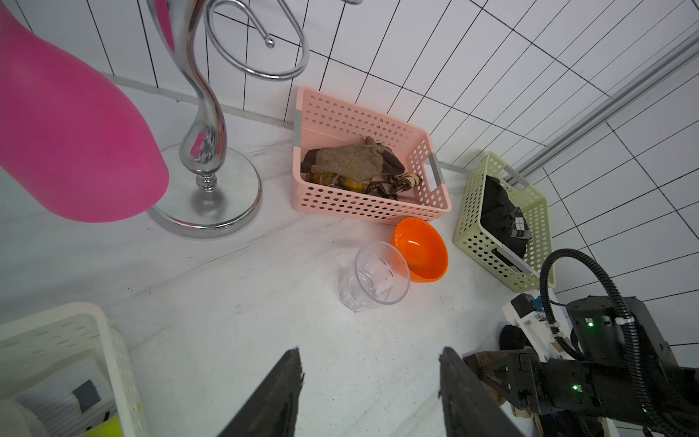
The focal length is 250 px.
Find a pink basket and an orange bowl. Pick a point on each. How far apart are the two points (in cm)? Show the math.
Pink basket: at (331, 122), depth ≈ 50.2 cm
Orange bowl: at (418, 241), depth ≈ 46.3 cm
Difference across the image ≈ 28.3 cm
Depth difference = 50.2 - 46.3 = 3.9 cm
Distance = √(difference across the image² + depth difference²) = √(28.3² + 3.9²) = 28.6 cm
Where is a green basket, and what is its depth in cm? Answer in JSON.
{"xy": [474, 240], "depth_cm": 50.8}
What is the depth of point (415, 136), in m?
0.561
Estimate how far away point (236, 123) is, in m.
0.435
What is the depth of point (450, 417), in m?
0.078
